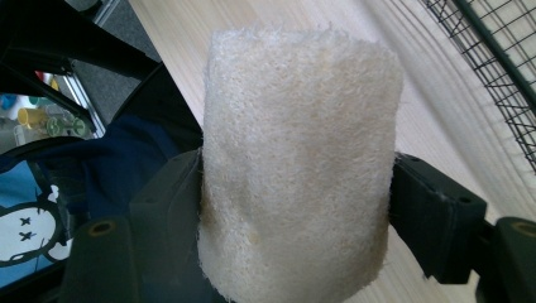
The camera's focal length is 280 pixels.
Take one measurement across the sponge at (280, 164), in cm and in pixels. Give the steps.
Physical size ≈ 5.5 cm
Opposite edges: (204, 161), (391, 170)
Size in the image = √((391 - 204)² + (170 - 161)²) = 187 px
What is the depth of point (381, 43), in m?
0.21
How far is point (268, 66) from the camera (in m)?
0.07
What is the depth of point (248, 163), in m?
0.07
